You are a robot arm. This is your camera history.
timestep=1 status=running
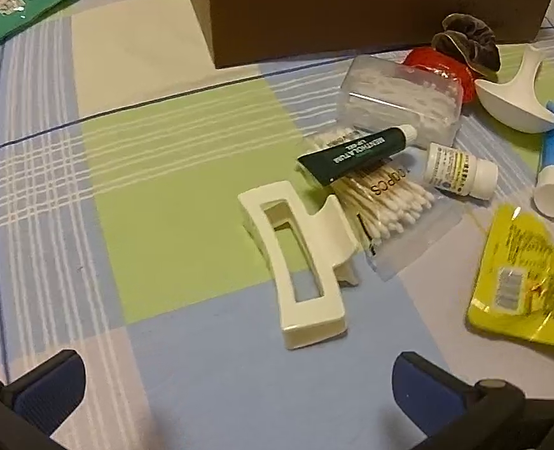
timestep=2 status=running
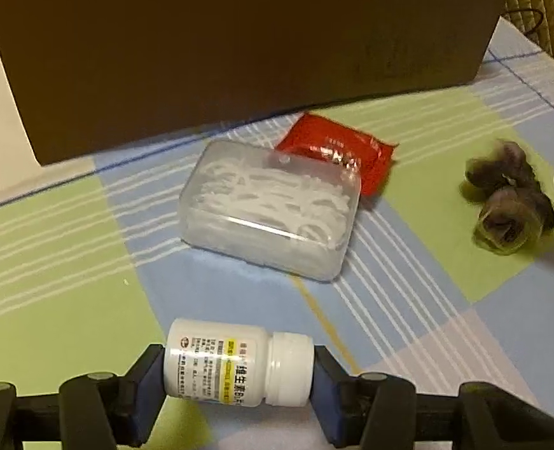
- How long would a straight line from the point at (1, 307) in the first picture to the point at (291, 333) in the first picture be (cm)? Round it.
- 16 cm
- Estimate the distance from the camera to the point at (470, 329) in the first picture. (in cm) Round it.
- 24 cm
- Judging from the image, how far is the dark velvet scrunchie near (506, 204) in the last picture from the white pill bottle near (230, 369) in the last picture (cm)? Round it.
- 17 cm
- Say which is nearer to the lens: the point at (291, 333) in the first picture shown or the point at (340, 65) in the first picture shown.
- The point at (291, 333) in the first picture shown
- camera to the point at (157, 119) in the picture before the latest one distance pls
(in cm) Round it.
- 33 cm
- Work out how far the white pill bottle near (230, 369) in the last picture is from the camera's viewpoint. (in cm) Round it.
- 13 cm
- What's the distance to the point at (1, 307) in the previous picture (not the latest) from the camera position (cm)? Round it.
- 23 cm
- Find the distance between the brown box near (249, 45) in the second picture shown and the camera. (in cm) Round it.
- 26 cm
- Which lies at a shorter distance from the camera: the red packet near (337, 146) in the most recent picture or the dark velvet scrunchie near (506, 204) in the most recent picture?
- The dark velvet scrunchie
